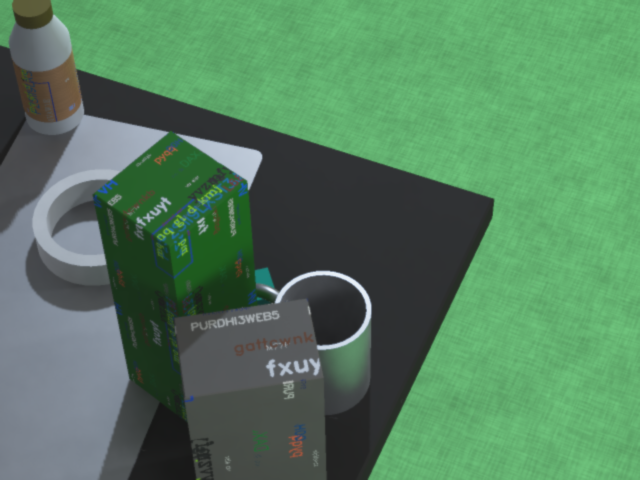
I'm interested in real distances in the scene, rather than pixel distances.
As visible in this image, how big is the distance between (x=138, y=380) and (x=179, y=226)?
0.673ft

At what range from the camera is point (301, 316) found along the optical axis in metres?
0.975

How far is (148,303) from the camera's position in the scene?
1029 millimetres

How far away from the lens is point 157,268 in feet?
3.228

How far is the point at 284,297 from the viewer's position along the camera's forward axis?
109.2 centimetres

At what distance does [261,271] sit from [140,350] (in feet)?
0.430

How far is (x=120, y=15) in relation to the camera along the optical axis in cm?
234.8

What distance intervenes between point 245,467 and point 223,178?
187 mm

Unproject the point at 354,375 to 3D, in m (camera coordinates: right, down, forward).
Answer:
(0.024, 0.095, 1.096)

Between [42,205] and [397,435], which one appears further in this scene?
[397,435]

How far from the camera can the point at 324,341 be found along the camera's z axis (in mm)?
1157

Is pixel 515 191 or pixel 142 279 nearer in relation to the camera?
pixel 142 279

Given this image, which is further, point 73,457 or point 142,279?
point 73,457

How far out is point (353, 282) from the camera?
109.3cm

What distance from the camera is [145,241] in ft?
3.185

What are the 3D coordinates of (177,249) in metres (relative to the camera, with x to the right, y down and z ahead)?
(-0.087, 0.006, 0.961)

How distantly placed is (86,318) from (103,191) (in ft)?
0.716
